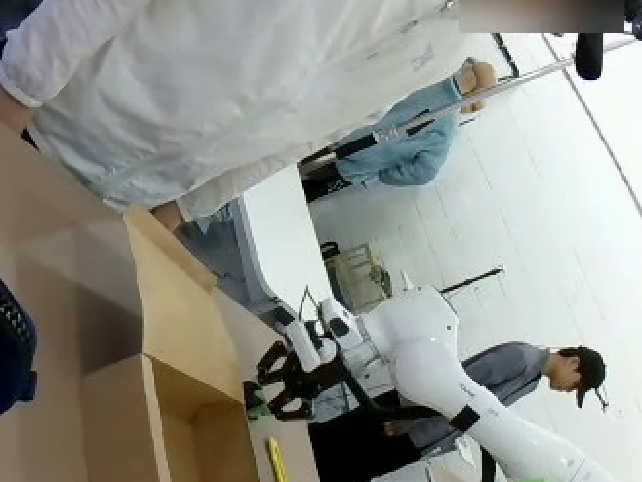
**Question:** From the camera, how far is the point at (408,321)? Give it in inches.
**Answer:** 41.4

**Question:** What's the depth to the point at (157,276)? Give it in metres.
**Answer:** 0.807

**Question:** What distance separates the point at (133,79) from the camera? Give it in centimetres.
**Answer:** 85.4

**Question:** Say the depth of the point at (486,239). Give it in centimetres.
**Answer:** 469.1

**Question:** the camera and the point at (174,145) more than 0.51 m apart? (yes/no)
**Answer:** yes

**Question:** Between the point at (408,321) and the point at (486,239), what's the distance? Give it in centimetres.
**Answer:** 377.5

